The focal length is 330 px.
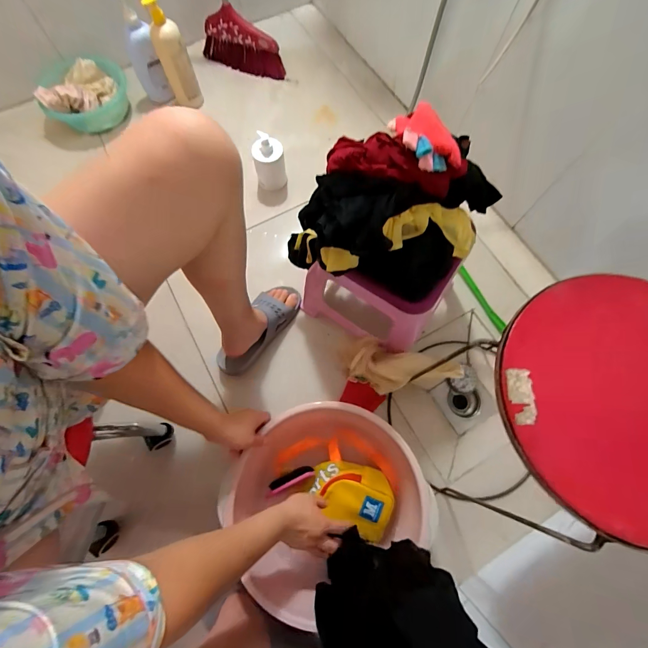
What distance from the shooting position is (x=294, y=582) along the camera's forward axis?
2.016ft

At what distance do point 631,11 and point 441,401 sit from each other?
0.792 metres

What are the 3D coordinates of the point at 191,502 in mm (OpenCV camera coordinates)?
(-303, 407, 746)

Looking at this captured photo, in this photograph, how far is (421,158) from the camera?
447 mm

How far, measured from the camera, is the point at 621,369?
360 millimetres

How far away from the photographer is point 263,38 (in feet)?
3.449

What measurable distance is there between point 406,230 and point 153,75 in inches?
40.34

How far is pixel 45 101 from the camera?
952 millimetres

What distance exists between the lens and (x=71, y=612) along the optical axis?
247 mm

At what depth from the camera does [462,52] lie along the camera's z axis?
0.956m

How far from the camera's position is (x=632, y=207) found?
25.31 inches

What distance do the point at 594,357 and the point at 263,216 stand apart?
83.1 centimetres

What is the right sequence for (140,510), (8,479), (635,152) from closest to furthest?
(8,479)
(635,152)
(140,510)

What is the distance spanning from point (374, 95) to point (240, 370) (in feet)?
3.343

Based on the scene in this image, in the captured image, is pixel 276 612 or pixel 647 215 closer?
pixel 276 612

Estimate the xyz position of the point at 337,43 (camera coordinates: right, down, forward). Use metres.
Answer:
(0.048, -0.989, 1.154)

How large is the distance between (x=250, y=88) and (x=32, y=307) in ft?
3.929

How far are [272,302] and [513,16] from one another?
78.2 centimetres

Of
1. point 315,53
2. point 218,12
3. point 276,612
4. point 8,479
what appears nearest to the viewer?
point 8,479

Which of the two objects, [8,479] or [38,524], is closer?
[8,479]

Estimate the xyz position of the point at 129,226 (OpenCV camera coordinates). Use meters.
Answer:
(-0.232, -0.116, 0.389)

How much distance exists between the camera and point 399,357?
698 millimetres

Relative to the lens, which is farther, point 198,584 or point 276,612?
point 276,612
